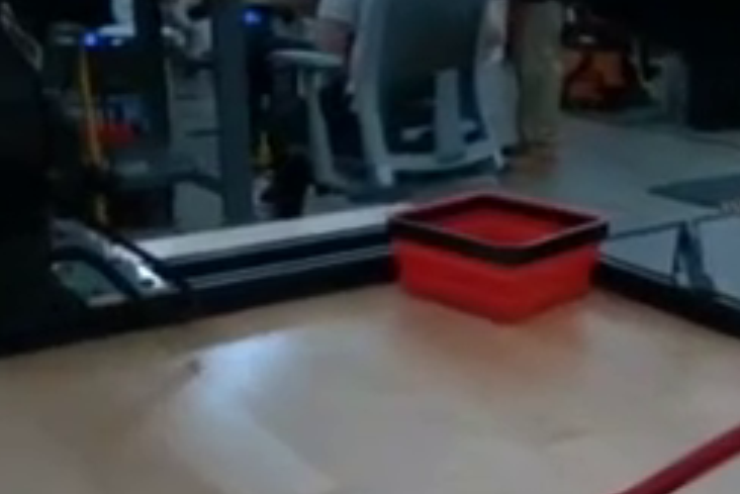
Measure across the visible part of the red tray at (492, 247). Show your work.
Real span ≈ 13.5 cm
Edges: (390, 232), (588, 276)
Span in the image = √((588 - 390)² + (276 - 232)²) = 203 px
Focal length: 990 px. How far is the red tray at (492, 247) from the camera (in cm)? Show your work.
Distance from the camera = focal length × real span / span in the image = 990 × 13.5 / 203 = 65.8 cm
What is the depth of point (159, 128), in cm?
324.3
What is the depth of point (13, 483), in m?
0.419
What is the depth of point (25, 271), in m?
0.550
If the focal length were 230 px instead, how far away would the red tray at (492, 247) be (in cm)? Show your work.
Distance from the camera = focal length × real span / span in the image = 230 × 13.5 / 203 = 15.3 cm
